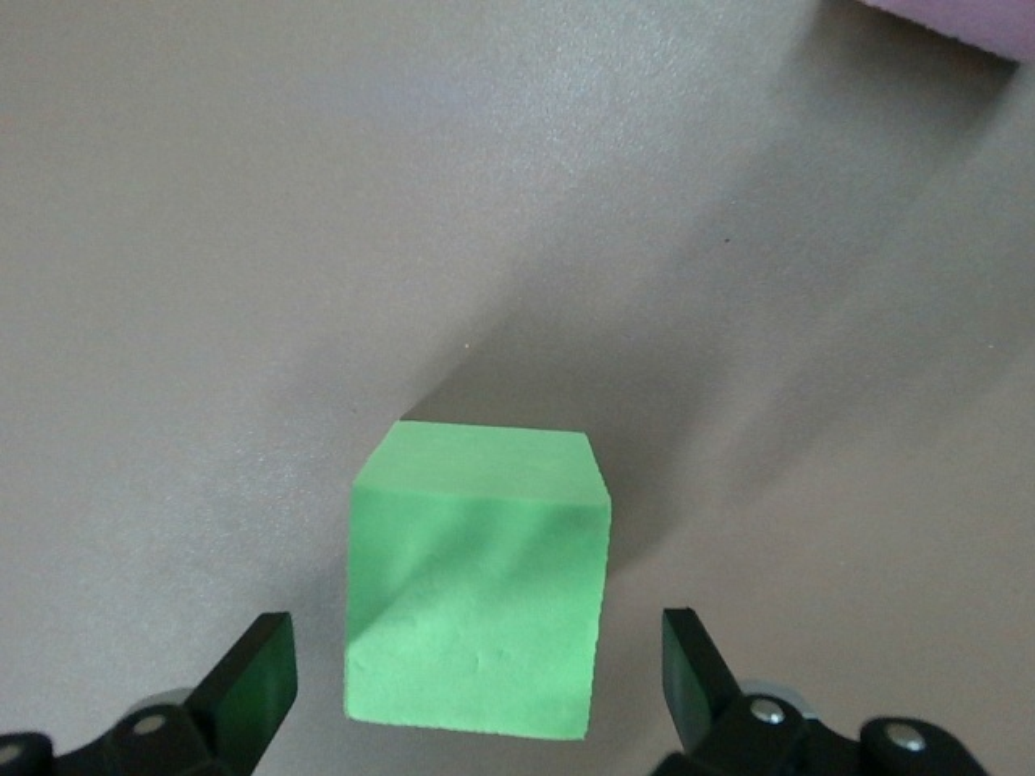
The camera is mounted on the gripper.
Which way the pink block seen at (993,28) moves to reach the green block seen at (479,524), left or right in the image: left.
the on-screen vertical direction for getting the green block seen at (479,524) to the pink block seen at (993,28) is up
